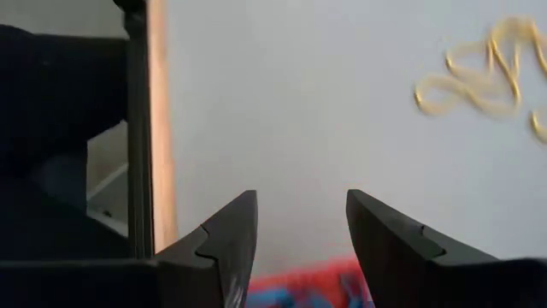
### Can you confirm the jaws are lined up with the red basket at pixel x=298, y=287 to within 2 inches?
no

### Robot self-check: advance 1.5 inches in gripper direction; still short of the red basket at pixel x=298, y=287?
yes

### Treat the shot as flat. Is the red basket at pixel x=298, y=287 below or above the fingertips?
below

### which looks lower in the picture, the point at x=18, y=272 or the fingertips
the point at x=18, y=272

